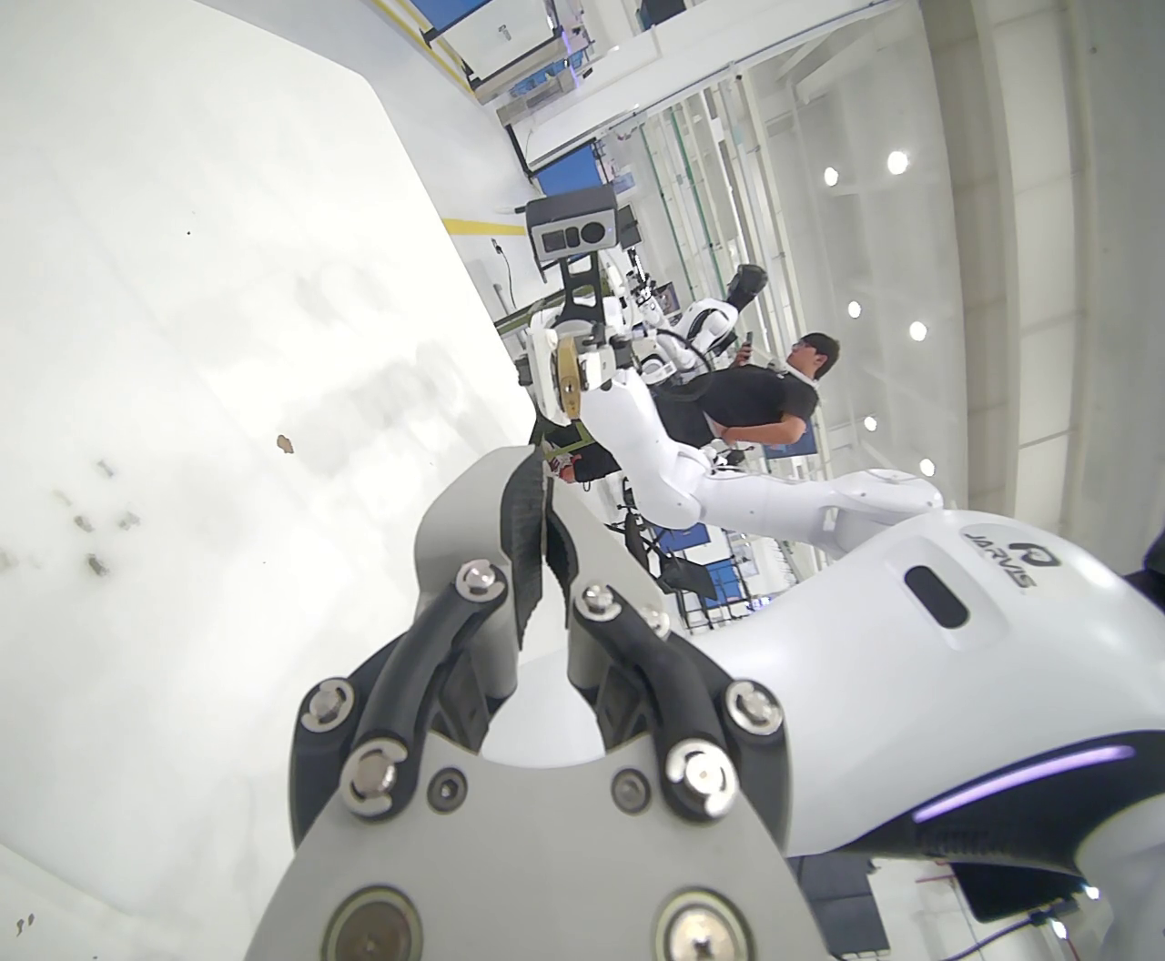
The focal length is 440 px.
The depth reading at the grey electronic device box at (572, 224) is 12 in.
